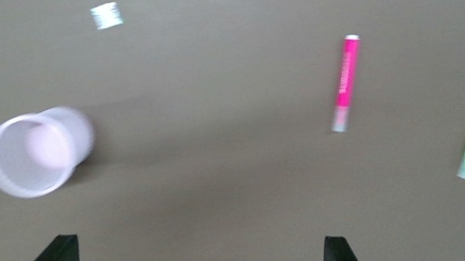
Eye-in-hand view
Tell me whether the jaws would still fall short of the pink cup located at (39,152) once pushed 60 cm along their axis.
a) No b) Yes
a)

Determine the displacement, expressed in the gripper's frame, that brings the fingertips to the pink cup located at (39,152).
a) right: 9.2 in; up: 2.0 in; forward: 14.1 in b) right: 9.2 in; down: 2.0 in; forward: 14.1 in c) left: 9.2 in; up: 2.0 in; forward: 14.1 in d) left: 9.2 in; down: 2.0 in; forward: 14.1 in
d)

